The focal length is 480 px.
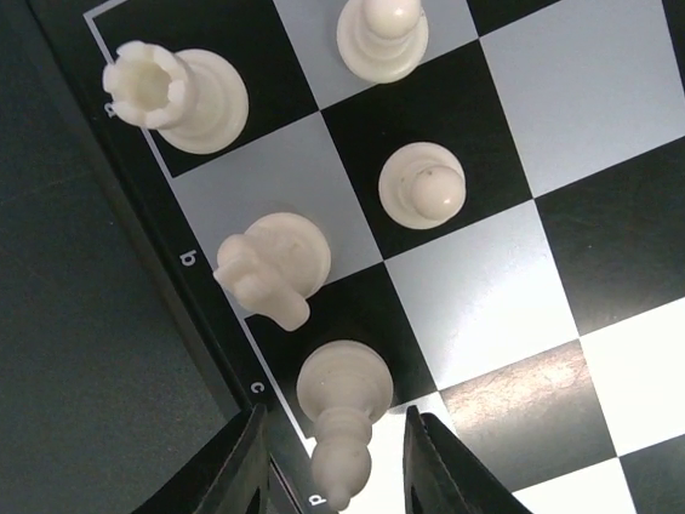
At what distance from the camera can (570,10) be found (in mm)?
86

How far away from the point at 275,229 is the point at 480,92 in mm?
45

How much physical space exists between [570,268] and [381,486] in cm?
6.4

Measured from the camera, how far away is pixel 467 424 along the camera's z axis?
104 millimetres

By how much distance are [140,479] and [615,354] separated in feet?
0.407

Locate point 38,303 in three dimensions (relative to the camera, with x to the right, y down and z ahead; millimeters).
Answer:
(-76, 12, 116)

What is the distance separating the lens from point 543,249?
0.095 meters

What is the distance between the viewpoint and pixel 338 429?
0.077m

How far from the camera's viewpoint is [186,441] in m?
0.125

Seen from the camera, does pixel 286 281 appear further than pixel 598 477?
No

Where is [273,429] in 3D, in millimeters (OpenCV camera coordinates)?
(-16, 39, 106)

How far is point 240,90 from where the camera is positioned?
8.5cm

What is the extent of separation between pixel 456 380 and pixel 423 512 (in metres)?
0.031

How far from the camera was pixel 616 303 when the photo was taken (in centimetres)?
9.8

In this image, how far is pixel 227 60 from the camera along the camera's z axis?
8.8 cm

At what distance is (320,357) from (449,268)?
31 mm

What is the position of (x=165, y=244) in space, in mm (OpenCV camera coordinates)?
(-36, -3, 97)

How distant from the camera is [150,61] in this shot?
2.48 inches

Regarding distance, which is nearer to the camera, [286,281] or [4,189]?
[286,281]

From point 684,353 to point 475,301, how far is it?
0.046 meters
